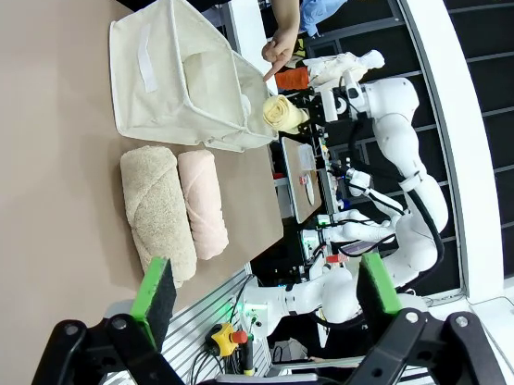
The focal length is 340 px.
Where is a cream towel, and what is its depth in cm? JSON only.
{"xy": [203, 203], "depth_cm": 64.0}
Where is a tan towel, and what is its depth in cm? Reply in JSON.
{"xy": [156, 211], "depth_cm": 46.5}
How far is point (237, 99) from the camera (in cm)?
74.4
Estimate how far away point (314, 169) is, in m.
2.91
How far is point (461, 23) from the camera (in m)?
3.55
